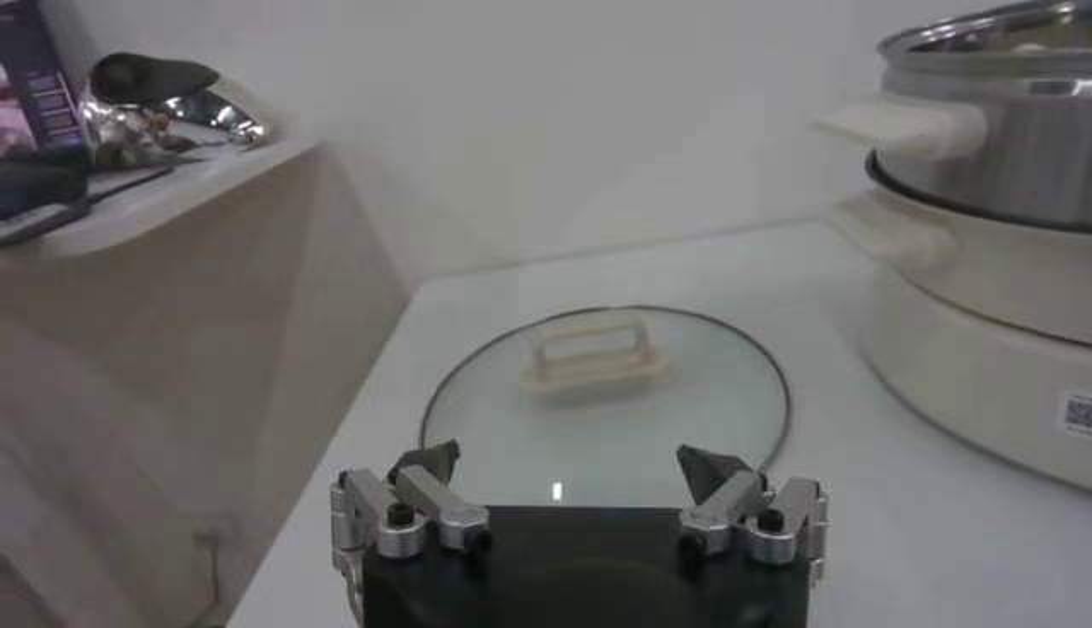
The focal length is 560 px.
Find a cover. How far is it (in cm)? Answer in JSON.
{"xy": [606, 401], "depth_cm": 44.2}
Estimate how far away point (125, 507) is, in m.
0.99
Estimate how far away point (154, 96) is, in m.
0.58
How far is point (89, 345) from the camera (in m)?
0.83
